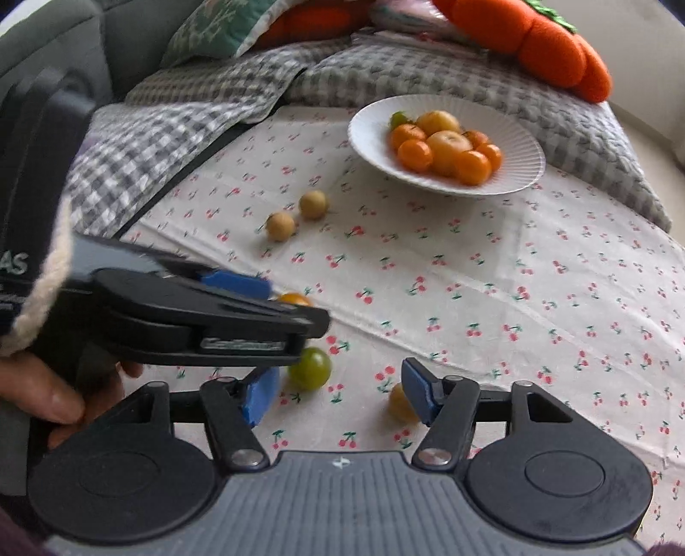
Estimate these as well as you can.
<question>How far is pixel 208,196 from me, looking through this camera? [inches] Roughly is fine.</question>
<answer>13 in.</answer>
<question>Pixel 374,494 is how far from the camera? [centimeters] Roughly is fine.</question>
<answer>5 cm.</answer>
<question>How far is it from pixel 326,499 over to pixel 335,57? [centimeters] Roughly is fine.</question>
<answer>55 cm.</answer>
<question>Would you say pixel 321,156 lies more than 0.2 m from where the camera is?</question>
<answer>Yep.</answer>
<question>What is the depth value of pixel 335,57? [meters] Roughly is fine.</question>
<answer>0.42 m.</answer>
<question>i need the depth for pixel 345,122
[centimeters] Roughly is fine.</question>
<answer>39 cm.</answer>
